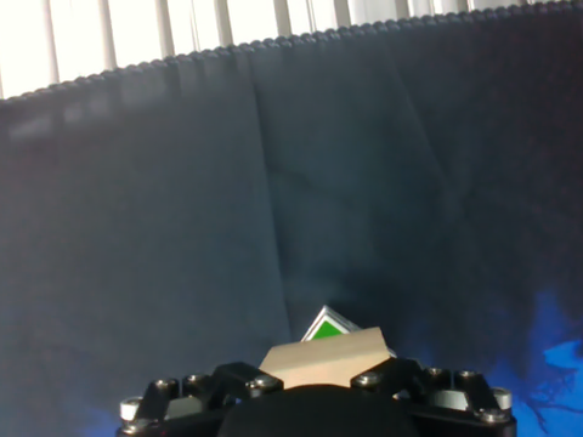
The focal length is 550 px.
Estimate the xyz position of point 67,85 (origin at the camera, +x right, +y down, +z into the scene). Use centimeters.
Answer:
(-14.8, -8.8, 37.6)

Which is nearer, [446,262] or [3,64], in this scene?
[446,262]

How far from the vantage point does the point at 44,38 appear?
0.380 meters

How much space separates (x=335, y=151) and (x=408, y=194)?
0.055m

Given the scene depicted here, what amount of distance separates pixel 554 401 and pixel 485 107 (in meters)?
0.191

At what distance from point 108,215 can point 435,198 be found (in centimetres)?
21.4

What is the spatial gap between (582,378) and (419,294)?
113 mm

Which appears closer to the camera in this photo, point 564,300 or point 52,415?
point 564,300

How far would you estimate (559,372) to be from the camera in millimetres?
337

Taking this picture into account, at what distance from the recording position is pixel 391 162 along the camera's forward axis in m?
0.353

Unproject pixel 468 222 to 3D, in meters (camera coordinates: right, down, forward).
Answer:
(0.114, 0.003, 0.347)

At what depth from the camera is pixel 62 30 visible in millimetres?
379

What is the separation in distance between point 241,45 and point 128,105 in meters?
0.084

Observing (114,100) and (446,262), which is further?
(114,100)

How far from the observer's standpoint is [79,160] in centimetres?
37.2

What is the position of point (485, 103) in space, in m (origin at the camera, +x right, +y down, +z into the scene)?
(0.126, -0.075, 0.349)

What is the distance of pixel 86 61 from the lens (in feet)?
1.233

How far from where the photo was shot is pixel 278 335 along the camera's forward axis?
0.355 meters

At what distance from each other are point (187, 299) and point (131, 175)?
0.089 metres

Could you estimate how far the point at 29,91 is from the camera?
37.8cm

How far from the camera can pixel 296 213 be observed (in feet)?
1.173
